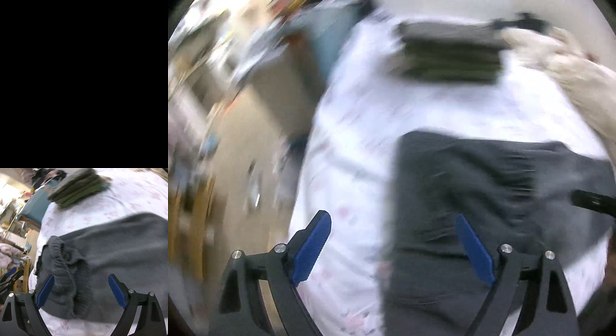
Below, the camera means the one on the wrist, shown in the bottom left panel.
Please tell me whether the teal cloth at pixel 35,205 or the pants at pixel 130,252 is farther from the camera. the teal cloth
Please tell me whether point 96,224 or point 114,289 is farther from the camera. point 96,224
Please tell me whether point 145,273 or point 74,283 is farther from the camera. point 74,283
Please tell me whether point 73,242 or point 63,238 is farther from the camera. point 63,238
is point 77,242 closer than 20 centimeters to the camera
Write 1 for yes and 0 for no. 0
If I drew a straight line from the teal cloth at pixel 35,205 to the pants at pixel 130,252, how long would it be? Round it. 67 centimeters
If I drew a straight line from point 74,283 to point 73,242, how long would it be? Round it. 13 centimeters
